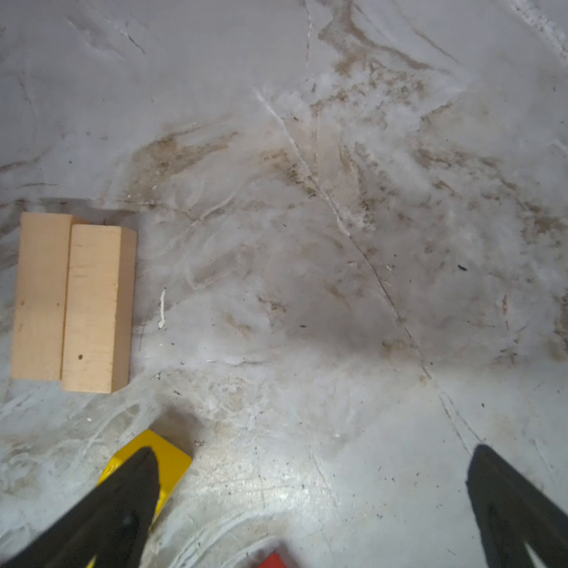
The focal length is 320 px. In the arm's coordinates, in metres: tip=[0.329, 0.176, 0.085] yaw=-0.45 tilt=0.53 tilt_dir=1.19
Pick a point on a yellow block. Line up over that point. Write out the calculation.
Yellow block: at (174, 462)
Going straight down, the gripper lands at: (316, 397)
Gap right in the picture ≈ -0.068 m
Gap up in the picture ≈ -0.027 m
Picture right, in the arm's axes = (cos(yaw), sin(yaw)) = (cos(-0.45), sin(-0.45)) = (0.900, -0.435)
Picture up, in the arm's axes = (-sin(yaw), cos(yaw)) = (0.435, 0.900)
Move = gap right · picture right + gap up · picture up = -0.068 · (0.900, -0.435) + (-0.027) · (0.435, 0.900) = (-0.073, 0.005) m
Goal = tip + move = (0.329, 0.176) + (-0.073, 0.005) = (0.256, 0.181) m
Length of the move = √((-0.073)² + 0.005²) = 0.073 m
Lined up before the move (within 0.02 m)? 0.073 ≥ 0.02, so no
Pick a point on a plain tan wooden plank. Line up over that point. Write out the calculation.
Plain tan wooden plank: at (102, 251)
Going straight down, the gripper lands at: (316, 397)
Gap right in the picture ≈ -0.102 m
Gap up in the picture ≈ 0.068 m
Picture right, in the arm's axes = (cos(yaw), sin(yaw)) = (cos(-0.45), sin(-0.45)) = (0.900, -0.435)
Picture up, in the arm's axes = (-sin(yaw), cos(yaw)) = (0.435, 0.900)
Move = gap right · picture right + gap up · picture up = -0.102 · (0.900, -0.435) + 0.068 · (0.435, 0.900) = (-0.062, 0.106) m
Goal = tip + move = (0.329, 0.176) + (-0.062, 0.106) = (0.267, 0.282) m
Length of the move = √((-0.062)² + 0.106²) = 0.123 m
Lined up before the move (within 0.02 m)? 0.123 ≥ 0.02, so no
